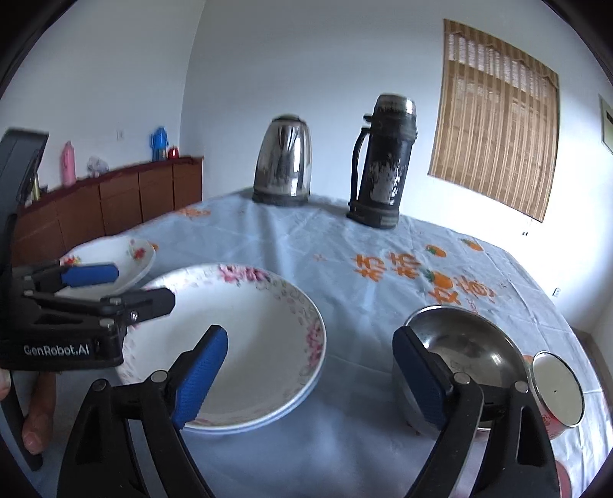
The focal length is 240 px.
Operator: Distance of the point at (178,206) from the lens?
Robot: About 206.0cm from the camera.
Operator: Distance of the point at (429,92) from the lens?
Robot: About 122.9cm from the camera.
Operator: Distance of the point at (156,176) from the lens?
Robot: About 166.9cm from the camera.
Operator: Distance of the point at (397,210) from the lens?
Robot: About 54.0cm from the camera.
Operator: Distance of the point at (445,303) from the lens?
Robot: About 29.6cm from the camera.
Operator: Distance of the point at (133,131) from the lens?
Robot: About 155.4cm from the camera.
